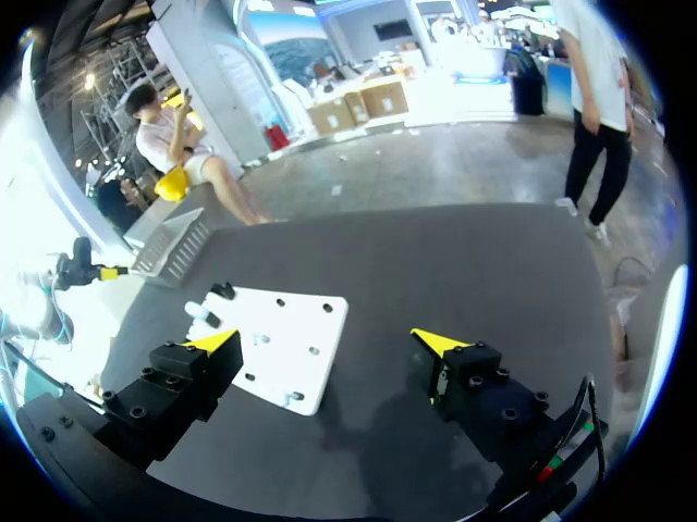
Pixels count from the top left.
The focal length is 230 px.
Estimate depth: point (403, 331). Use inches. 10 in
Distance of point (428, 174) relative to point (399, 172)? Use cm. 27 cm
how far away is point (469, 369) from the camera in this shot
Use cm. 6 cm
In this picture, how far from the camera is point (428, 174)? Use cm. 164 cm
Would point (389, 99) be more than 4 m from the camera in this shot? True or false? False
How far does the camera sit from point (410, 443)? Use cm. 16 cm
